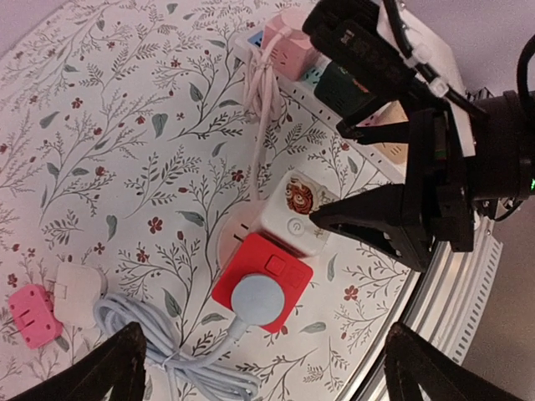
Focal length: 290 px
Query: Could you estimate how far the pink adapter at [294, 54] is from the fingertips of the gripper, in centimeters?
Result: It's 29.1 centimeters.
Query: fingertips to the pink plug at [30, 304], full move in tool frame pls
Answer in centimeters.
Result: In the end effector's own frame, reaching the pink plug at [30, 304] takes a move of 25.0 centimeters to the left, 10.9 centimeters down and 8.6 centimeters forward.
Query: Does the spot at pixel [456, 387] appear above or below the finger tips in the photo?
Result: The spot at pixel [456, 387] appears below the finger tips in the photo.
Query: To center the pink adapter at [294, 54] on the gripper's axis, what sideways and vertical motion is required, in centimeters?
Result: To center the pink adapter at [294, 54] on the tool axis, the gripper moves 3.2 centimeters to the right and 10.9 centimeters up.
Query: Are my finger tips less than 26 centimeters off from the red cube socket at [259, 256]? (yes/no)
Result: yes
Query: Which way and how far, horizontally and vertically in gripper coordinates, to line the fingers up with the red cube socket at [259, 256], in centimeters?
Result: The gripper should go 0.5 centimeters to the left and 3.9 centimeters down.
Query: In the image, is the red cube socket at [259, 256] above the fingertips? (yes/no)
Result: Yes.
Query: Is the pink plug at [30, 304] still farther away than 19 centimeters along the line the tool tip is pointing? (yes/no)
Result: no
